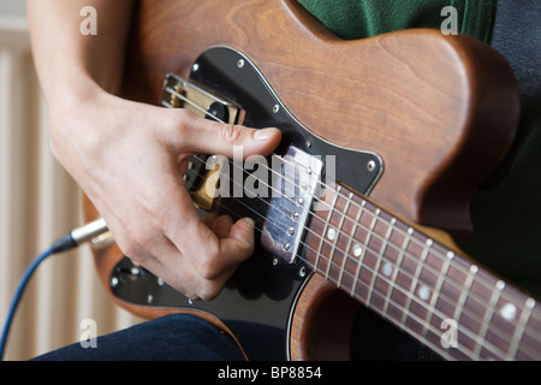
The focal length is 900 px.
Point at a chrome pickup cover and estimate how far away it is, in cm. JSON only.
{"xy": [291, 201], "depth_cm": 68.8}
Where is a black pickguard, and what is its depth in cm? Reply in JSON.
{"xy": [263, 271], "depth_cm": 72.7}
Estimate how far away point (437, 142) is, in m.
0.608
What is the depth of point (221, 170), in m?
0.763
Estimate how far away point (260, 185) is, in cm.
72.2
